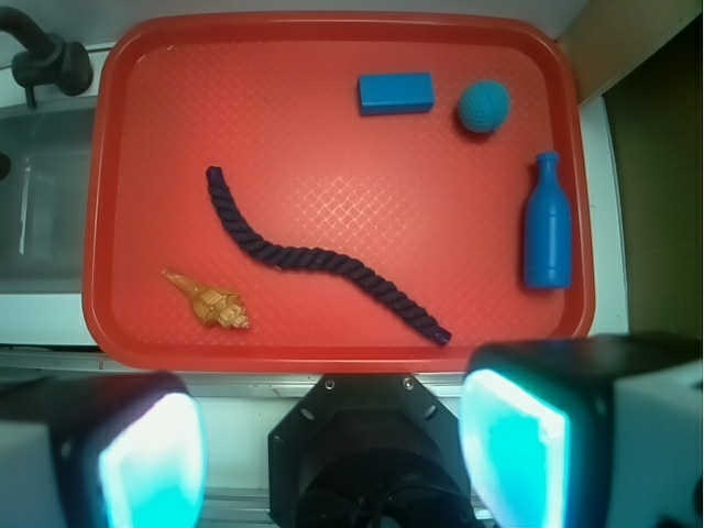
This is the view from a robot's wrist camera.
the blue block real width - 3 cm.
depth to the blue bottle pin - 28 cm.
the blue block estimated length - 6 cm.
